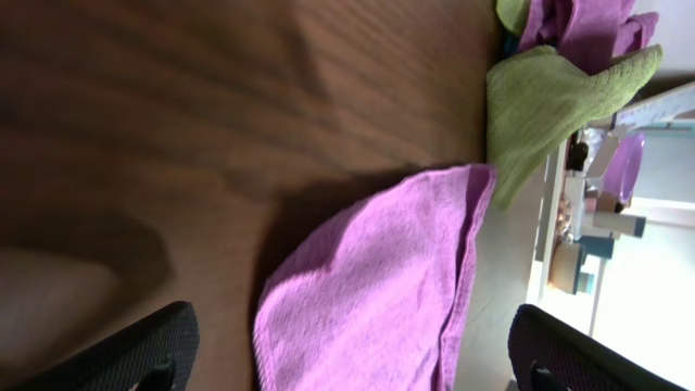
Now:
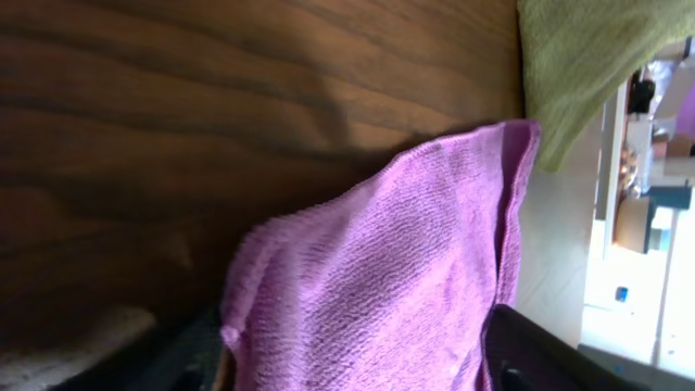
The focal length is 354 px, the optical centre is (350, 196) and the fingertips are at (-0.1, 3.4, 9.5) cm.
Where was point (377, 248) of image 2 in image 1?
[377, 241]
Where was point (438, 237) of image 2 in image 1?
[417, 243]
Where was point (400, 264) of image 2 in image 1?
[391, 257]
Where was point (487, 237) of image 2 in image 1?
[451, 253]
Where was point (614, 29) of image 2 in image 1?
[552, 106]
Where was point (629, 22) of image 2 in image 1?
[563, 103]
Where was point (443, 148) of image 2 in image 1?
[430, 178]
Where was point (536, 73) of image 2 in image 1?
[497, 130]
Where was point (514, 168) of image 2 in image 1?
[475, 202]
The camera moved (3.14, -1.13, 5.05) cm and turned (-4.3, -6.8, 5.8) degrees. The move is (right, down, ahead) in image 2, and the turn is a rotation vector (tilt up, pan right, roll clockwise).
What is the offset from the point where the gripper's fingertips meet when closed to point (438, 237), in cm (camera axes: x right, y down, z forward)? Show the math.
Match in image 1: (417, 243)
Lens distortion: small
Corrected for the turn = (417, 243) rotated by (4.3, 6.8, -5.8) degrees = (464, 208)
Shift in y = 208 - 237 = -29 px
Pixels from centre = 208 - 196 = 12 px
Depth = (focal length · move down - pixels from centre · move ahead) / shift = (354 · (-1.13) - 12 · 5.05) / (-29) = (-400.02 - 60.6) / (-29) = -460.62 / (-29) = 15.9 cm
Right of the camera = (x - centre x) · depth / focal length = (438 - 350) · 15.9 / 354 = 4.0 cm
Down from the camera = (y - centre y) · depth / focal length = (237 - 196) · 15.9 / 354 = 1.8 cm
Offset = (right, down, depth) - fingertips = (4.0, 1.8, 15.9) - (-0.1, 3.4, 9.5) = (4.1, -1.6, 6.4) cm
Between the fingers? no
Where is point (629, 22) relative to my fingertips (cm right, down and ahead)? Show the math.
Match in image 1: (563, 103)
Lens distortion: small, but the shift is too small to rely on once the turn is undone
Depth ≈ 22.6 cm
Right of the camera ≈ 18.1 cm
Down from the camera ≈ -11.3 cm
Offset = (right, down, depth) - fingertips = (18.1, -11.3, 22.6) - (-0.1, 3.4, 9.5) = (18.2, -14.7, 13.1) cm
Between the fingers? no
